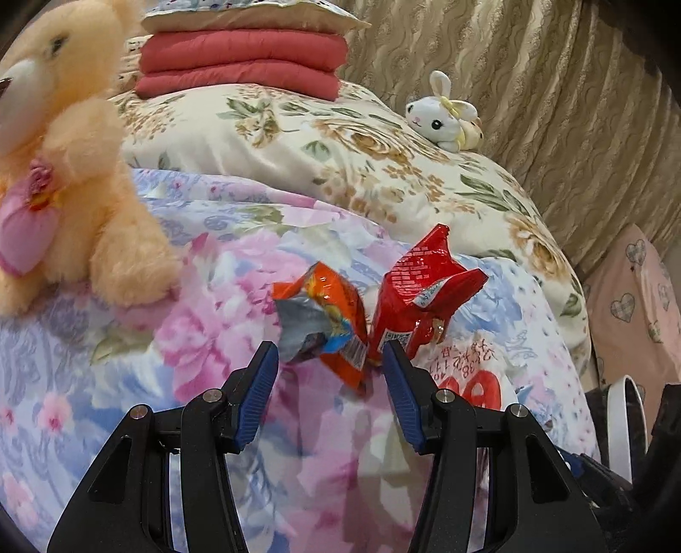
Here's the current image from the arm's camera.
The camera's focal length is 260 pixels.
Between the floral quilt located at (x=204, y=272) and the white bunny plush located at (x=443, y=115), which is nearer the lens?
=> the floral quilt
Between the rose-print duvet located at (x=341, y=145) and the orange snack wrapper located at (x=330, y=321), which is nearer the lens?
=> the orange snack wrapper
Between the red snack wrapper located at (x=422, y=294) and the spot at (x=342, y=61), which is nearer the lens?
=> the red snack wrapper located at (x=422, y=294)
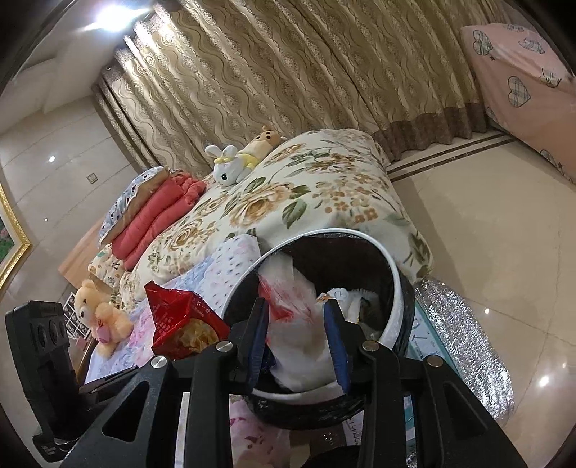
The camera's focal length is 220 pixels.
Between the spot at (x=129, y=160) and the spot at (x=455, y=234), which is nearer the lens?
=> the spot at (x=455, y=234)
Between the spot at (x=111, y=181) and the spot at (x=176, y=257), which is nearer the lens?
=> the spot at (x=176, y=257)
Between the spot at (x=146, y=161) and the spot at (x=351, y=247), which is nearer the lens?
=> the spot at (x=351, y=247)
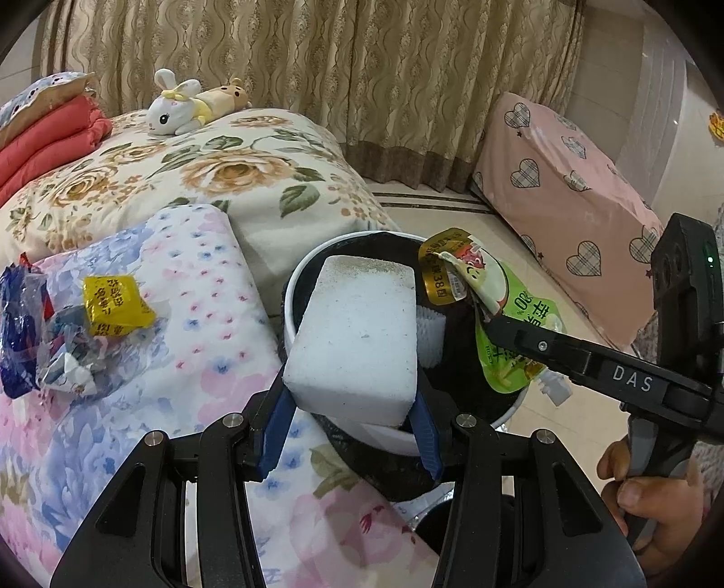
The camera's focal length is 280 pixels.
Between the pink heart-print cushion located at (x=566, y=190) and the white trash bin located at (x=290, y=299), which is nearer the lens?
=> the white trash bin
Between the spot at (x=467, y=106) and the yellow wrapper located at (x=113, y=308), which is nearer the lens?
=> the yellow wrapper located at (x=113, y=308)
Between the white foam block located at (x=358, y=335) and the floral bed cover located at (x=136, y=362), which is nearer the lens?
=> the white foam block
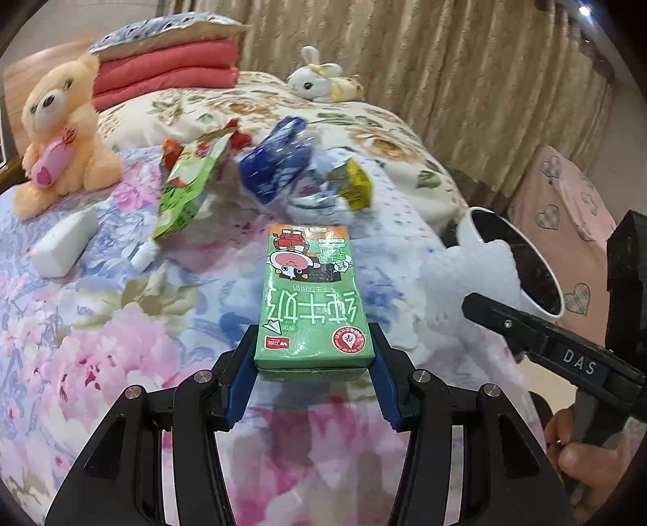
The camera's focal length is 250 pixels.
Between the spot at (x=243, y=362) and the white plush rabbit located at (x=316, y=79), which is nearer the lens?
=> the spot at (x=243, y=362)
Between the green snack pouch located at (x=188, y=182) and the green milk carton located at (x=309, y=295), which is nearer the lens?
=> the green milk carton
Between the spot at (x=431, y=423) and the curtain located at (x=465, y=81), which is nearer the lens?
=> the spot at (x=431, y=423)
